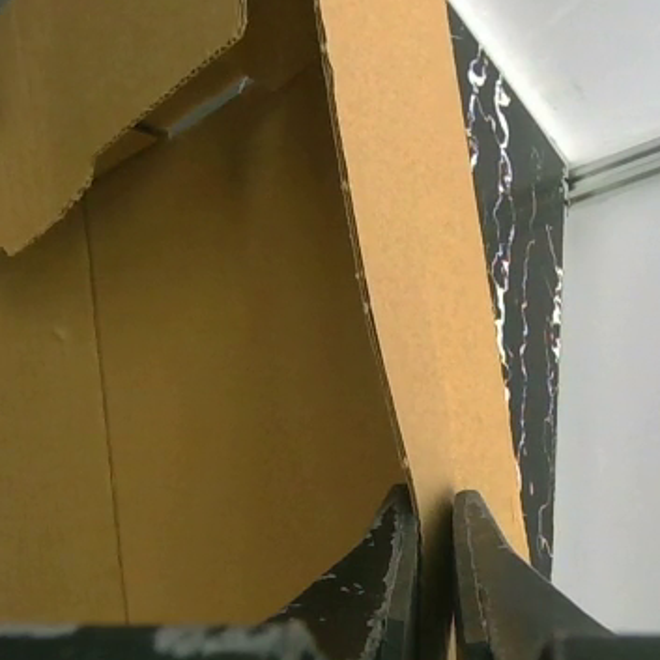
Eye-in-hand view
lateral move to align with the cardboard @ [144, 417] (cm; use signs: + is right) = -9.0
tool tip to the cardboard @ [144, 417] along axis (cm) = 6.4
